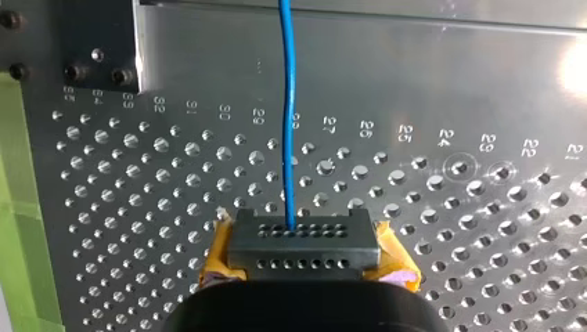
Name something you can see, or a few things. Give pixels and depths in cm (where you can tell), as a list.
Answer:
- blue cable (287, 104)
- table (486, 242): 22.8 cm

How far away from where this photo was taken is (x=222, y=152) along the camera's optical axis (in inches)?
9.64

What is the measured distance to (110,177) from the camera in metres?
0.268

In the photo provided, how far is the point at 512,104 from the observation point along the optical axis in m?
0.202

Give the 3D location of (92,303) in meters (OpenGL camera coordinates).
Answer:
(-0.151, -0.094, -0.311)

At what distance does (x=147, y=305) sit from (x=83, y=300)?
0.053 m

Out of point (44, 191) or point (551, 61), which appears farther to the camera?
point (44, 191)

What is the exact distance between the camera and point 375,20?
20.2 cm

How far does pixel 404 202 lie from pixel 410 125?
0.044 meters

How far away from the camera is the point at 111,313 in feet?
1.018

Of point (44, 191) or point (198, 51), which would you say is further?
point (44, 191)

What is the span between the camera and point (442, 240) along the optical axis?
0.234m

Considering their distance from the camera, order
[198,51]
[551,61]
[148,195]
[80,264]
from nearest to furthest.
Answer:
[551,61] → [198,51] → [148,195] → [80,264]

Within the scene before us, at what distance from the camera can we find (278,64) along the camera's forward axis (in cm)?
21.9

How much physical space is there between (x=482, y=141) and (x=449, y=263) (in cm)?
7.2

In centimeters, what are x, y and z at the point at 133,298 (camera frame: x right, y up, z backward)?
(-11.6, -8.6, -30.0)

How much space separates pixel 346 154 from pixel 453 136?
55 mm

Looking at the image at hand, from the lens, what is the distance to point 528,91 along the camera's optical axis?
198mm
